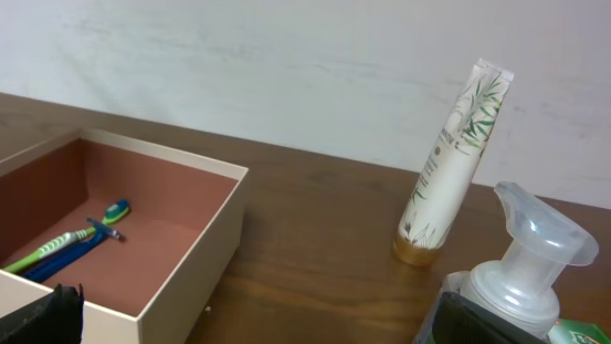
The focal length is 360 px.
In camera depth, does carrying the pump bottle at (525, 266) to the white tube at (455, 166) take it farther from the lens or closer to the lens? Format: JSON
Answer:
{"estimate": "farther"}
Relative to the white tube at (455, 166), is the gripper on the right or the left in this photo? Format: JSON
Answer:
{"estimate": "left"}
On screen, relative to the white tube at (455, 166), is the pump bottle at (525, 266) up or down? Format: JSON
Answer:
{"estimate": "down"}
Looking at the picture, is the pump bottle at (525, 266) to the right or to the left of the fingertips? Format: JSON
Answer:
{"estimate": "right"}
